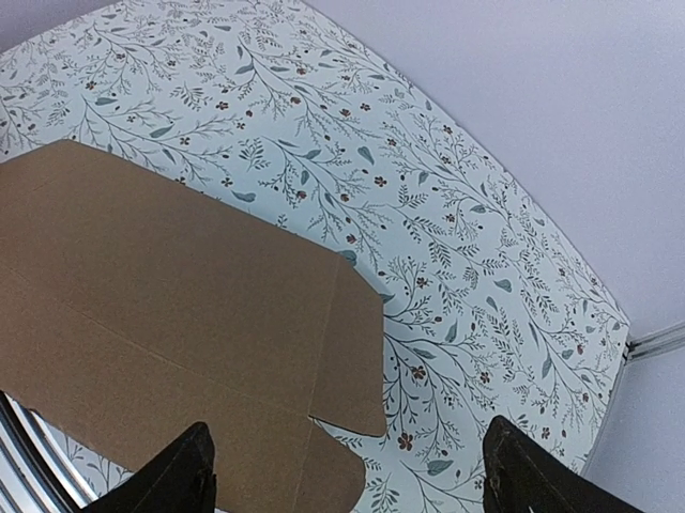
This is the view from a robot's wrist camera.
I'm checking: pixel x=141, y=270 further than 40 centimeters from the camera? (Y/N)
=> N
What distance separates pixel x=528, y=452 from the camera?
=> 6.9 centimeters
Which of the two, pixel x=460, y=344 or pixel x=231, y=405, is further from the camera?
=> pixel x=460, y=344
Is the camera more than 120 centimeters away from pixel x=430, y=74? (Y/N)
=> N
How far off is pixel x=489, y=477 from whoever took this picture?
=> 8.5 centimeters
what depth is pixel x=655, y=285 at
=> 46.3 centimeters
